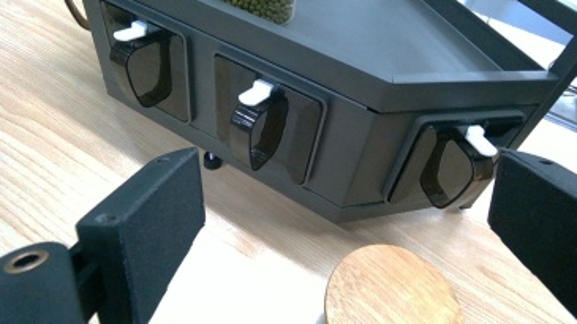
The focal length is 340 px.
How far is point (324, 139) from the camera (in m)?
0.220
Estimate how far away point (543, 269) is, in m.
0.079
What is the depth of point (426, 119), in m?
0.202
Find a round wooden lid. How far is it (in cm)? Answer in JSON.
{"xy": [392, 294], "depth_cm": 16.5}
